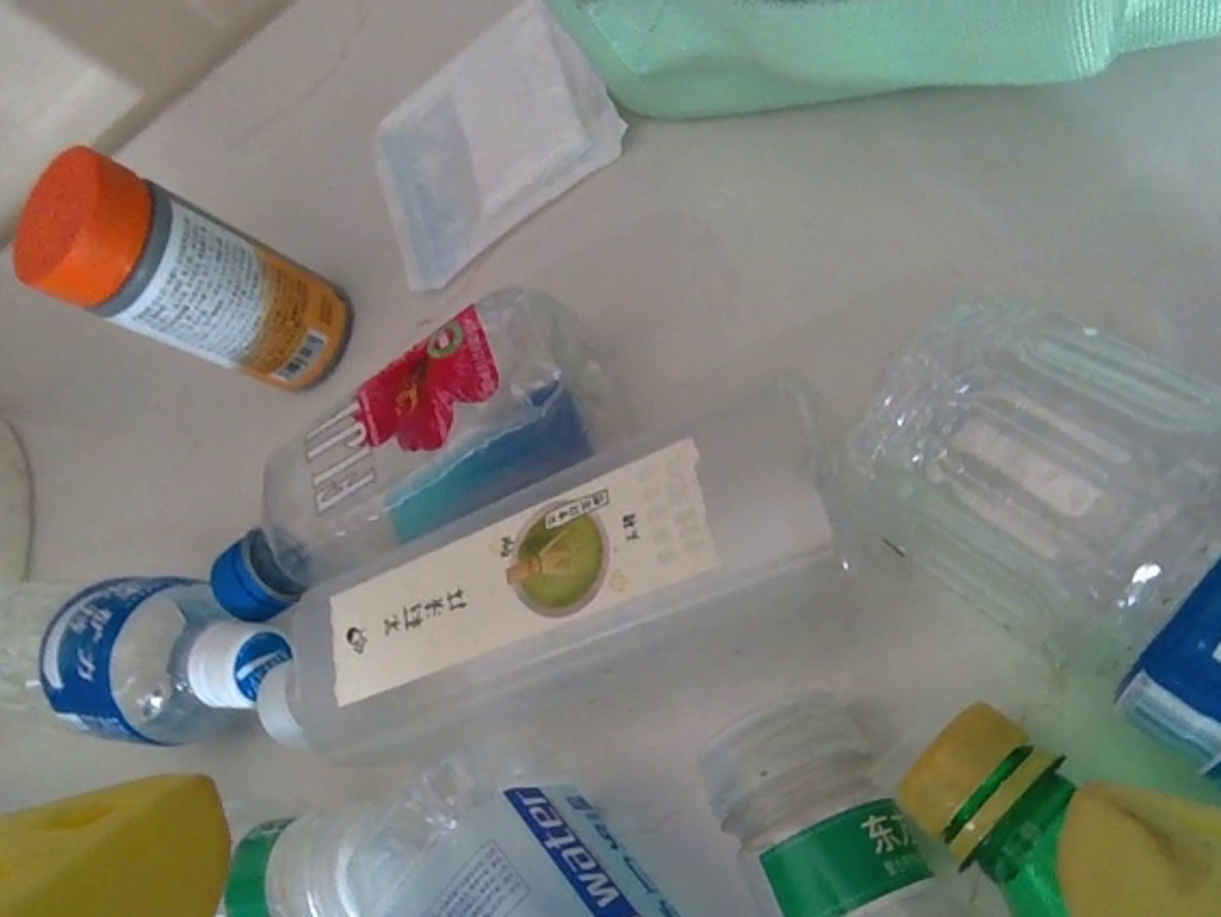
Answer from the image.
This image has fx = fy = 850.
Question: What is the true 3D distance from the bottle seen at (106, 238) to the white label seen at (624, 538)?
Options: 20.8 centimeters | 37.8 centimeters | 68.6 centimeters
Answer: 20.8 centimeters

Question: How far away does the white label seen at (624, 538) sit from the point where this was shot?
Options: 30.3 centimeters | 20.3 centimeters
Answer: 20.3 centimeters

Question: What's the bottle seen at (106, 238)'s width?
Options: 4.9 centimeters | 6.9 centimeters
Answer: 4.9 centimeters

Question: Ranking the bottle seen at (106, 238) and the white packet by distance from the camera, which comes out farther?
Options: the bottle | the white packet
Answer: the white packet

